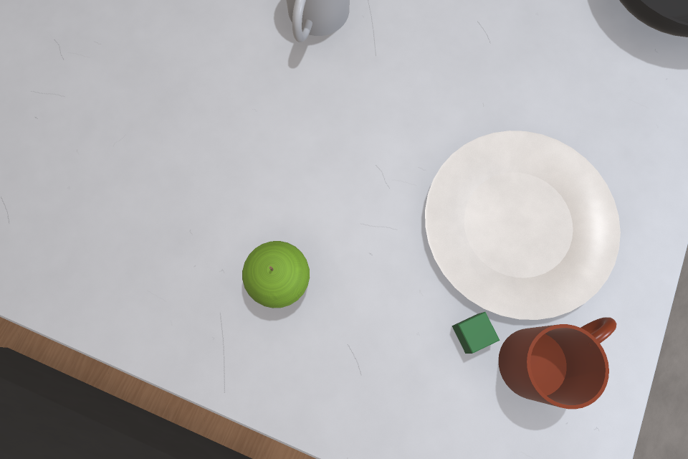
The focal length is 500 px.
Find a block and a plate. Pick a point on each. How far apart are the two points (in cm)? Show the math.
Block: pixel (475, 333), depth ≈ 47.1 cm
Plate: pixel (522, 225), depth ≈ 52.1 cm
Difference in the image plane ≈ 11.9 cm
Depth difference = 52.1 - 47.1 = 5.0 cm
Total distance = √(difference in the image plane² + depth difference²) = √(11.9² + 5.0²) = 12.9 cm
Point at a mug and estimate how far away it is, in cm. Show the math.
Location: (557, 363)
Edges: (501, 375), (607, 360)
Size in the image = √((607 - 501)² + (375 - 360)²) = 107 px
Real size ≈ 9.5 cm
Depth = focal length × real size / size in the image = 500 × 9.5 / 107 = 44.4 cm
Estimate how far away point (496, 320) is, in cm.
50.2
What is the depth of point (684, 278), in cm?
95.1
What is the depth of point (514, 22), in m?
0.583
